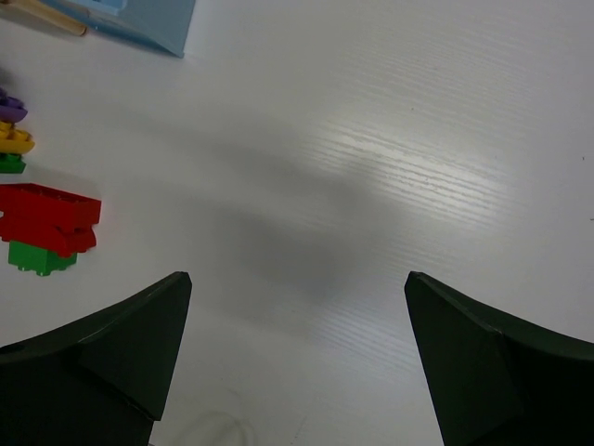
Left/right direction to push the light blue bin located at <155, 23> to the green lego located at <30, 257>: left.
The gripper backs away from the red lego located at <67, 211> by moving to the right.
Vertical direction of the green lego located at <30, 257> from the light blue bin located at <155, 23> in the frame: down
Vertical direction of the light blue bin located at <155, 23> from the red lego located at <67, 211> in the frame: up
